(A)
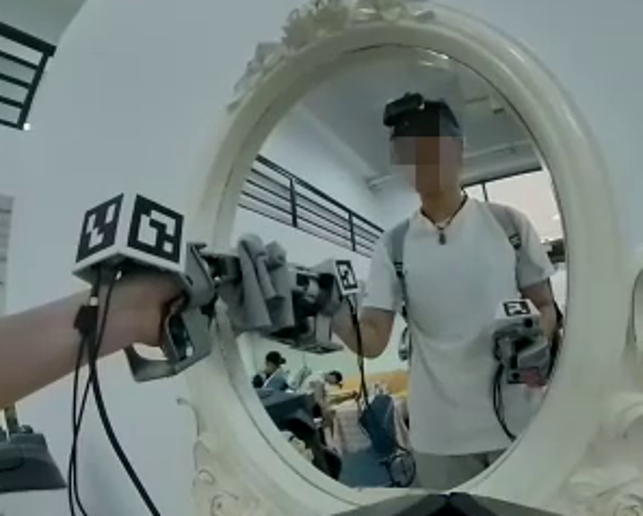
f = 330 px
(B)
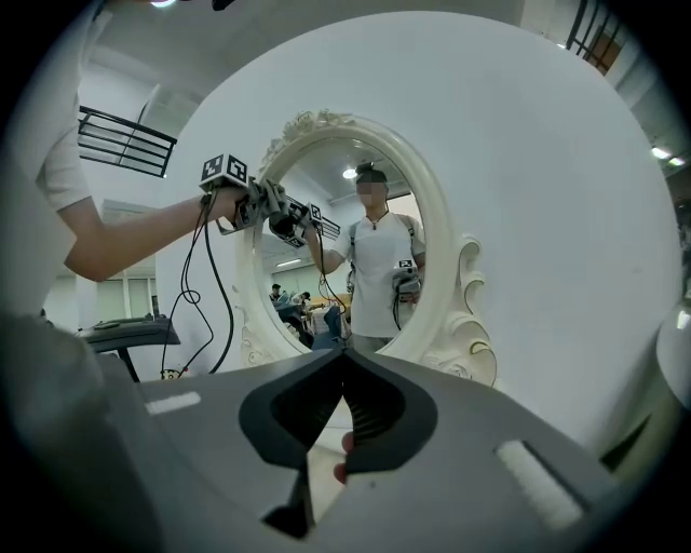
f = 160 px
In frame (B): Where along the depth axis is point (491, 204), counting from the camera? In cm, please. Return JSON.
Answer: {"answer_cm": 21.6}
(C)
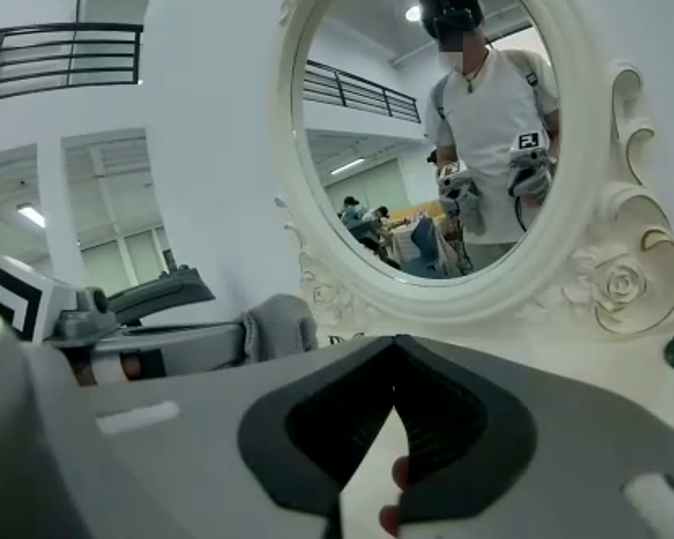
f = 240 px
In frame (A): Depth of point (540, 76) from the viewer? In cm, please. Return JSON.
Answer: {"answer_cm": 25.6}
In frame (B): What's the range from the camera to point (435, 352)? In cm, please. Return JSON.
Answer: {"answer_cm": 25.2}
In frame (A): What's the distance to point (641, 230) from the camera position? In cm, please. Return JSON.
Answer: {"answer_cm": 18.8}
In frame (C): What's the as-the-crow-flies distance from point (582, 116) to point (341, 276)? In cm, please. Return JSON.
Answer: {"answer_cm": 43.1}
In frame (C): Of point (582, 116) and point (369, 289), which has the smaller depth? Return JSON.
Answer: {"answer": "point (582, 116)"}
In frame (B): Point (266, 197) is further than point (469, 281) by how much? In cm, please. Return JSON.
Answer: {"answer_cm": 16.1}
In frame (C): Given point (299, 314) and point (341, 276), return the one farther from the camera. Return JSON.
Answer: {"answer": "point (341, 276)"}
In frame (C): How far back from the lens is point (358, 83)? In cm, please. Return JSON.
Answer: {"answer_cm": 368.9}
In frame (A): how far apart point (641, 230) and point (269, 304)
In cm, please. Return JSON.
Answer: {"answer_cm": 40.1}
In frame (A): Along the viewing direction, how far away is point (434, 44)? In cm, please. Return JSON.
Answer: {"answer_cm": 35.0}
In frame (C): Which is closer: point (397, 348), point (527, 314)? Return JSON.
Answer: {"answer": "point (397, 348)"}
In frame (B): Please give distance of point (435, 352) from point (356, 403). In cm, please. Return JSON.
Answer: {"answer_cm": 23.1}
